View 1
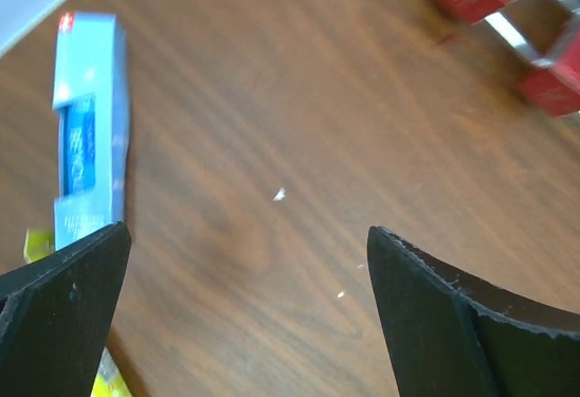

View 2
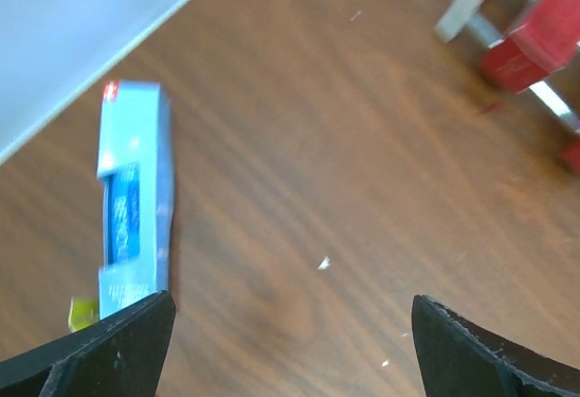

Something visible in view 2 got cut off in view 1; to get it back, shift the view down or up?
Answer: up
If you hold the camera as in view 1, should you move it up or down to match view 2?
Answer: up
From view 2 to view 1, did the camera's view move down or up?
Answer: down
